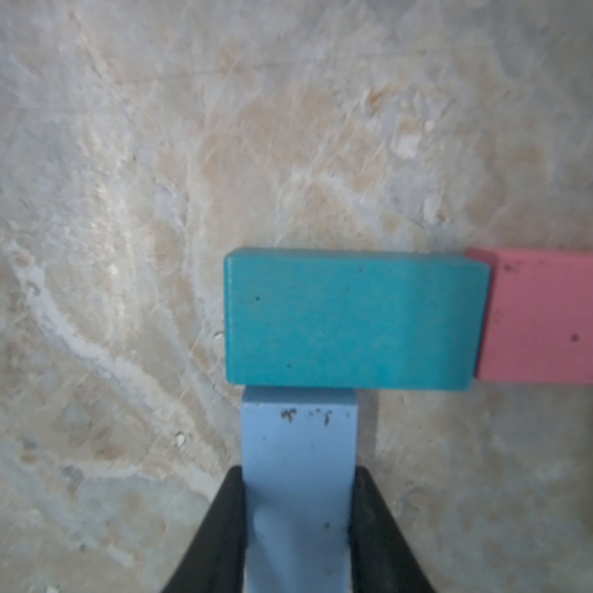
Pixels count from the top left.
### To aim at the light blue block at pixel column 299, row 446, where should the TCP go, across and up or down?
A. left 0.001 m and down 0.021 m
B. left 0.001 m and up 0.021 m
B. left 0.001 m and up 0.021 m

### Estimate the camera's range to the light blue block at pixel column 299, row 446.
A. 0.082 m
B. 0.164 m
A. 0.082 m

